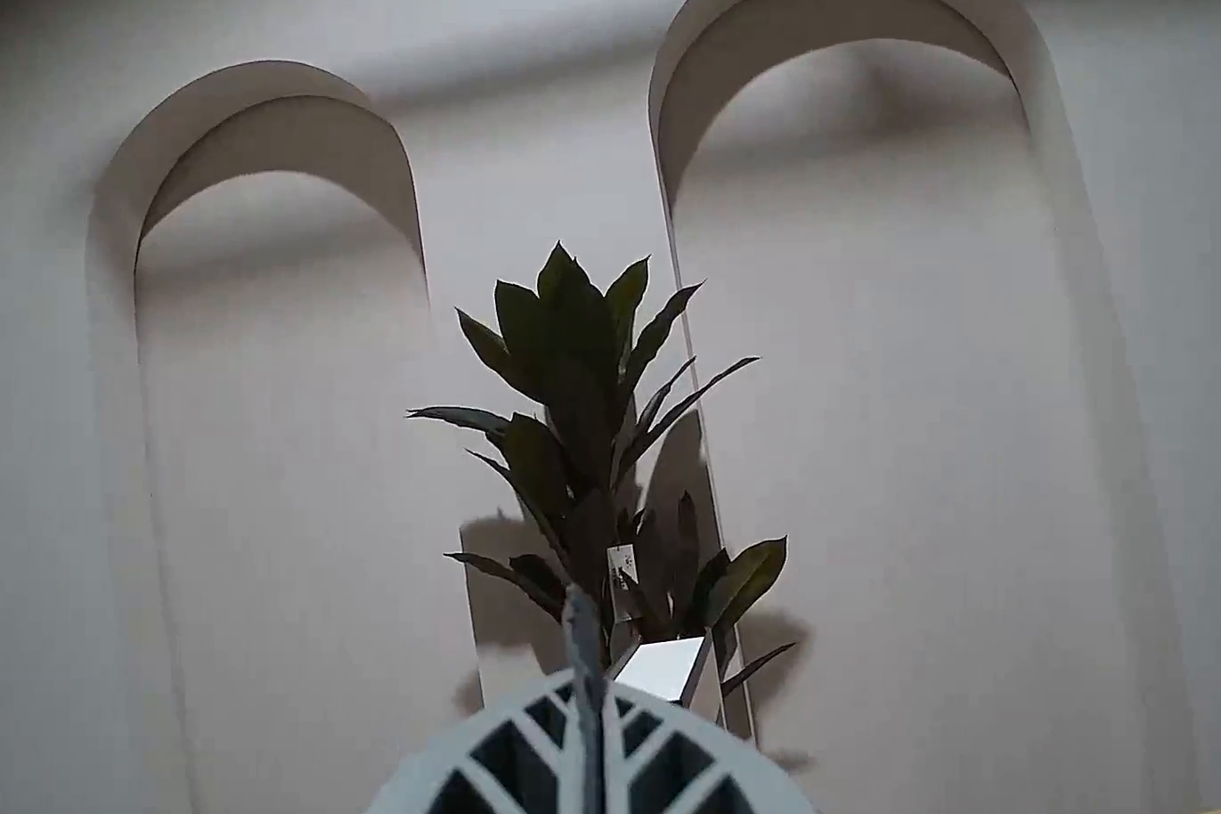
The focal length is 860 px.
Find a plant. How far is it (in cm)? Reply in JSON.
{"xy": [567, 349], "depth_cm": 135.6}
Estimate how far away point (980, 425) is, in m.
1.730
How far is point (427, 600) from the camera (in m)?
1.851
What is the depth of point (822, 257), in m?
1.809
